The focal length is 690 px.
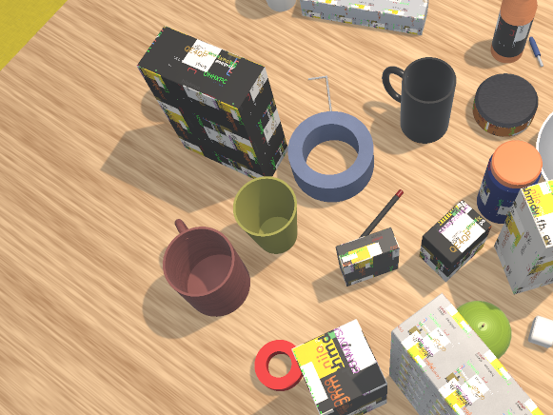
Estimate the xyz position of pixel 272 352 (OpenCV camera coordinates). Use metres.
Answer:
(-0.005, 0.181, 0.857)

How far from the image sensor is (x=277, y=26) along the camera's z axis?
1063 millimetres

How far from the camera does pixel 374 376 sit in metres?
0.671

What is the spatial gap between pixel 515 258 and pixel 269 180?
311 mm

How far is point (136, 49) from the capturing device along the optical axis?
3.556ft

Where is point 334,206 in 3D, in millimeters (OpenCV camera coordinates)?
(80, -2, 939)

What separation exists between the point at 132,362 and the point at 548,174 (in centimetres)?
59.6

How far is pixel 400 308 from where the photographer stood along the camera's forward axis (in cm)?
87.3

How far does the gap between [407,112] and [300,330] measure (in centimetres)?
31.8

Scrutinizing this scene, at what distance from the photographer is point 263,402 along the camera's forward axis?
0.855 m

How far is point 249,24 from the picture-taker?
1.072 meters

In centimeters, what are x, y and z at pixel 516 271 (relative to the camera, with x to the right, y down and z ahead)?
(29.0, 7.8, 81.6)

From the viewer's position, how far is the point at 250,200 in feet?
2.891

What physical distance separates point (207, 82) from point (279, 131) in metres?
0.158

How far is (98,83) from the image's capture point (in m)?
1.070

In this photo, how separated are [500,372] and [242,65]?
1.439ft

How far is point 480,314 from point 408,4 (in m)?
0.472

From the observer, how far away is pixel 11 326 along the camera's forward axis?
941 millimetres
